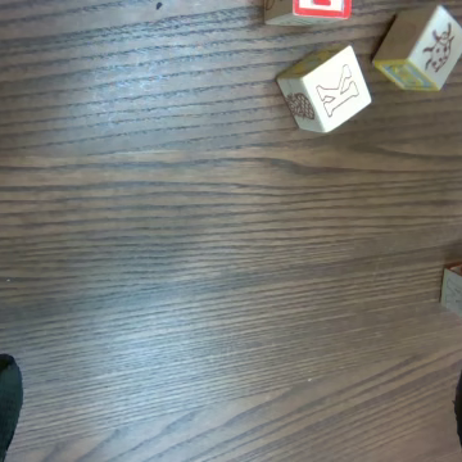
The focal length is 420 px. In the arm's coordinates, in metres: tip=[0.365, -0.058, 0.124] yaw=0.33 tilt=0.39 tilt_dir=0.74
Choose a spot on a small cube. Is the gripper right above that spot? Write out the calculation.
Small cube: pixel (426, 40)
Going straight down, the gripper lands at: (140, 224)
Offset right in the image ≈ 0.142 m
Offset up in the image ≈ 0.091 m
Image right, in the arm's axes = (cos(yaw), sin(yaw)) = (cos(0.33), sin(0.33)) = (0.946, 0.324)
Image up, in the arm's axes = (-sin(yaw), cos(yaw)) = (-0.324, 0.946)
Move = offset right × image right + offset up × image up = 0.142 × (0.946, 0.324) + 0.091 × (-0.324, 0.946) = (0.105, 0.132) m
Target = tip + move = (0.365, -0.058) + (0.105, 0.132) = (0.470, 0.074) m
Distance to move = √(0.105² + 0.132²) = 0.169 m
Lined up (within 0.02 m)? 0.169 ≥ 0.02, so no
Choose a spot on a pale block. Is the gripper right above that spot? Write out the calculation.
Pale block: pixel (324, 85)
Going straight down, the gripper lands at: (140, 224)
Offset right in the image ≈ 0.085 m
Offset up in the image ≈ 0.068 m
Image right, in the arm's axes = (cos(yaw), sin(yaw)) = (cos(0.33), sin(0.33)) = (0.946, 0.324)
Image up, in the arm's axes = (-sin(yaw), cos(yaw)) = (-0.324, 0.946)
Move = offset right × image right + offset up × image up = 0.085 × (0.946, 0.324) + 0.068 × (-0.324, 0.946) = (0.058, 0.092) m
Target = tip + move = (0.365, -0.058) + (0.058, 0.092) = (0.423, 0.034) m
Distance to move = √(0.058² + 0.092²) = 0.109 m
Lined up (within 0.02 m)? 0.109 ≥ 0.02, so no
